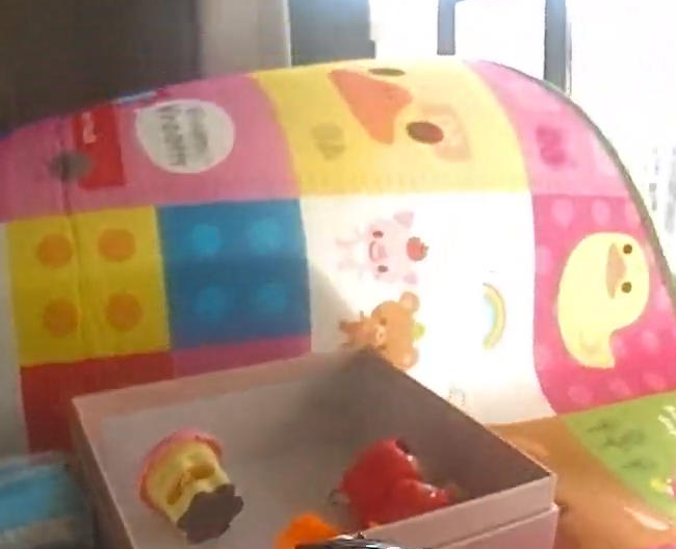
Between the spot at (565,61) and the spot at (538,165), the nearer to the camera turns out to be the spot at (538,165).
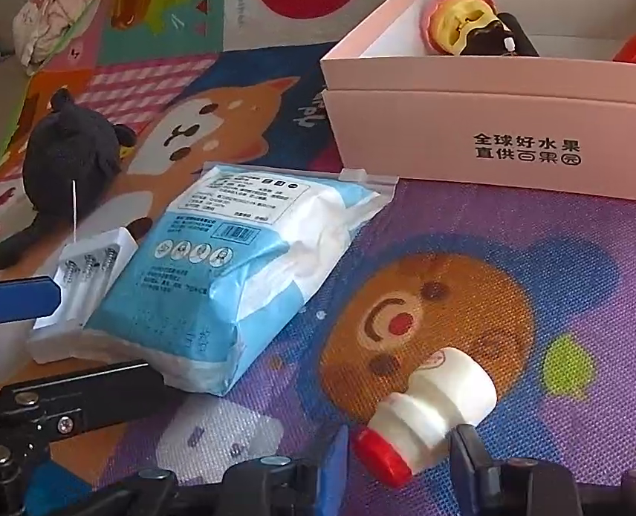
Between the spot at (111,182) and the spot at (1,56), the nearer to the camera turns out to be the spot at (111,182).
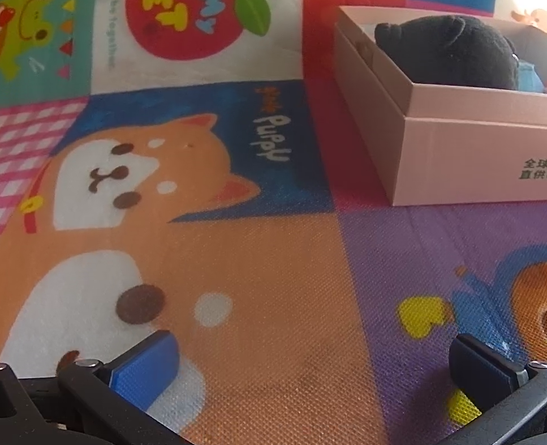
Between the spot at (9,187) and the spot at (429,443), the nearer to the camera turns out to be the spot at (429,443).
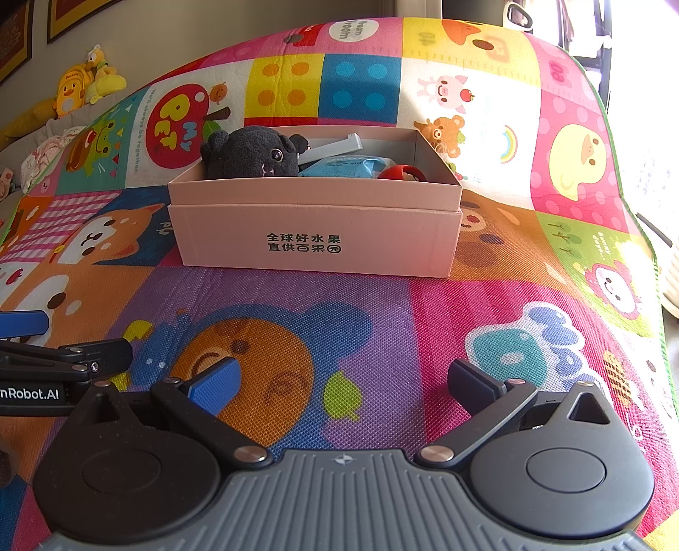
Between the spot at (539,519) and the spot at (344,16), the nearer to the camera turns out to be the spot at (539,519).
